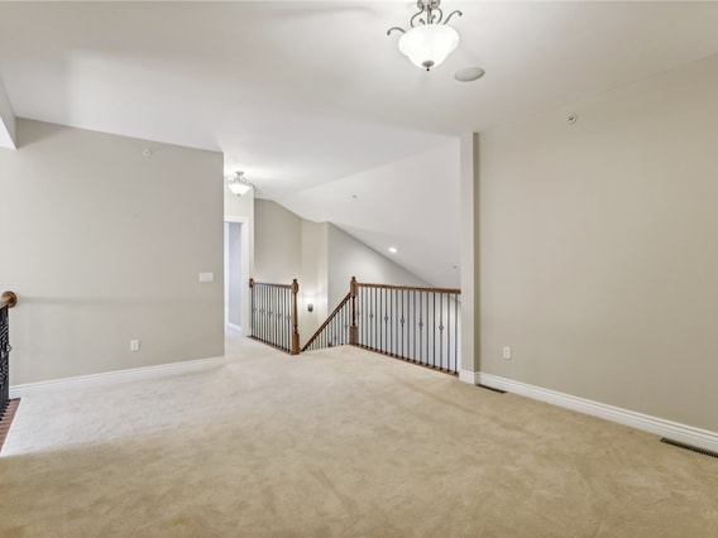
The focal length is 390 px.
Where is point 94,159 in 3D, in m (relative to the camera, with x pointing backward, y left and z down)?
(-4.06, 2.73, -1.13)

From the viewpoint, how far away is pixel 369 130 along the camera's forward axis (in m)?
4.17

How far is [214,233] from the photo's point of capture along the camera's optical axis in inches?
189

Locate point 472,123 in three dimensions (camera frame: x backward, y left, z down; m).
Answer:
(-3.84, -1.12, -1.44)

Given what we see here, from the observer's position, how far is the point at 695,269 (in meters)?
2.65

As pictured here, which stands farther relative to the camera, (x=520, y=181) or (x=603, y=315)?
(x=520, y=181)

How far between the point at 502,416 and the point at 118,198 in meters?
4.34

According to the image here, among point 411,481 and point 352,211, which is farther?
point 352,211

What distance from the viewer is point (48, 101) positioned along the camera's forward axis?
3.32 meters

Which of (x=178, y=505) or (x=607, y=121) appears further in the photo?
(x=607, y=121)

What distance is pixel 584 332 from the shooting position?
3.25 meters

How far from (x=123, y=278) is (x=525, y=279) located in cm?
415

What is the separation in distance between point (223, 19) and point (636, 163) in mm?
3010

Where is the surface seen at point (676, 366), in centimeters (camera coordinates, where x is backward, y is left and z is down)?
(-275, -227, 70)

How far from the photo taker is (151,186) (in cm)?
439

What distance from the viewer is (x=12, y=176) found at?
370 cm

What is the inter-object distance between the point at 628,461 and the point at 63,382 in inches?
191

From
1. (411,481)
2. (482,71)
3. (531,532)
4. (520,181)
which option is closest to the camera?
(531,532)

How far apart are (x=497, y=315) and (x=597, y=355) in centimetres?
96

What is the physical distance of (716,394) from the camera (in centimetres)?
259

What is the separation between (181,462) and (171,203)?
3.02 meters

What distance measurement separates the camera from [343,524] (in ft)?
6.13

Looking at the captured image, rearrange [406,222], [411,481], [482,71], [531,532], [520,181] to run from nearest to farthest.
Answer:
[531,532] → [411,481] → [482,71] → [520,181] → [406,222]
